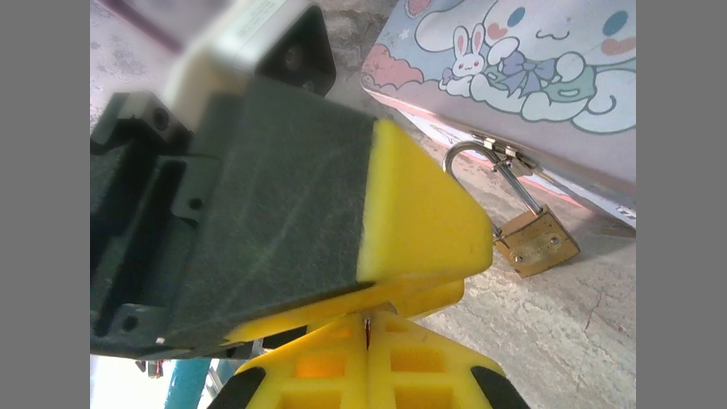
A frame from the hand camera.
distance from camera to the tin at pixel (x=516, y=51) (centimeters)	12.3
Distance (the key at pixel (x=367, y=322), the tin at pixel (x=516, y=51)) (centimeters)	11.0
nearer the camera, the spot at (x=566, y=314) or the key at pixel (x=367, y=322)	key at pixel (x=367, y=322)
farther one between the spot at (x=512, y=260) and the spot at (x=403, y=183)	spot at (x=512, y=260)
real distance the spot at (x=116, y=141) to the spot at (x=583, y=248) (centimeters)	18.2
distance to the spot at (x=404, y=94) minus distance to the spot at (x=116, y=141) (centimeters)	7.9
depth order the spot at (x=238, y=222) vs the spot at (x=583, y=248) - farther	spot at (x=583, y=248)
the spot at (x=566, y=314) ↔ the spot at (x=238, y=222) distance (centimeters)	15.6
